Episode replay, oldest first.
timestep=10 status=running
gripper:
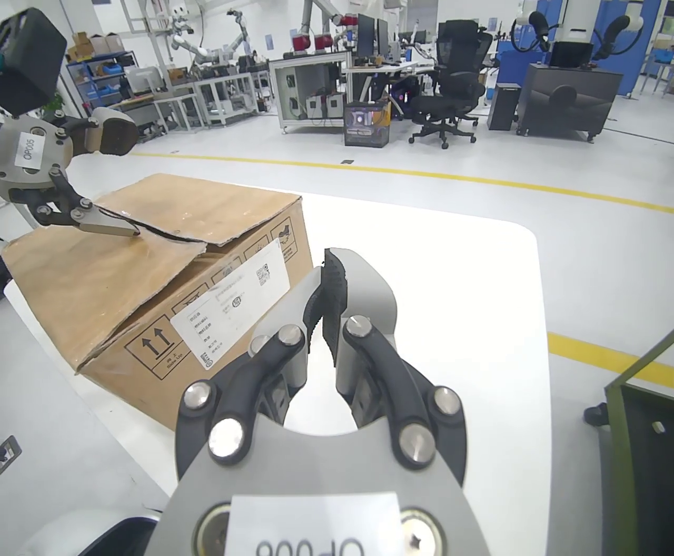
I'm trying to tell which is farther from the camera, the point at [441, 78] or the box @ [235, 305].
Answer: point at [441, 78]
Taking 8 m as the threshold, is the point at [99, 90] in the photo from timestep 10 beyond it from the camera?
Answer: No
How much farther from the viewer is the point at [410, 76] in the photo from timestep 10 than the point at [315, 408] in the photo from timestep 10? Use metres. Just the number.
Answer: 2.67
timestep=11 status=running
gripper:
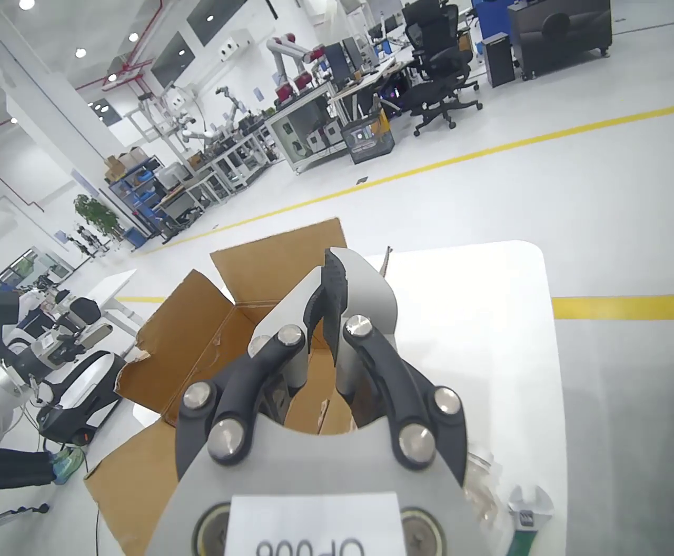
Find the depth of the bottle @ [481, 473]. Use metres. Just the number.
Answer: 0.29
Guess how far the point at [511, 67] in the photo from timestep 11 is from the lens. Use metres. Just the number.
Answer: 2.55
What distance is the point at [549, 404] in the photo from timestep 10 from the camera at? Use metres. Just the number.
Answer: 0.25
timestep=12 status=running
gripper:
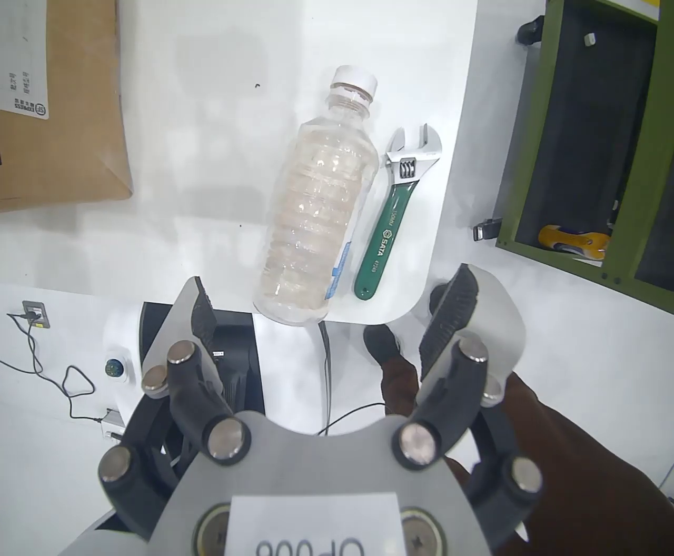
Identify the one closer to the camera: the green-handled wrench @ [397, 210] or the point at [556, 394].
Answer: green-handled wrench @ [397, 210]
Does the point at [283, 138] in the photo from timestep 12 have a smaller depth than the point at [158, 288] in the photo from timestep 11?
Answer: Yes
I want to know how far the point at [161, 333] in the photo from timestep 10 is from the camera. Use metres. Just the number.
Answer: 0.20
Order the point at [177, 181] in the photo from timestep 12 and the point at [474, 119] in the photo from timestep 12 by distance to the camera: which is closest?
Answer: point at [177, 181] in the photo from timestep 12
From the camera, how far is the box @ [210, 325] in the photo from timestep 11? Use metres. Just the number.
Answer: 0.46
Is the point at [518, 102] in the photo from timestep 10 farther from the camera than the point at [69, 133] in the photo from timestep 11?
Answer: No
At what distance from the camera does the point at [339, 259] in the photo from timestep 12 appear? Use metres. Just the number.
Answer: 0.19
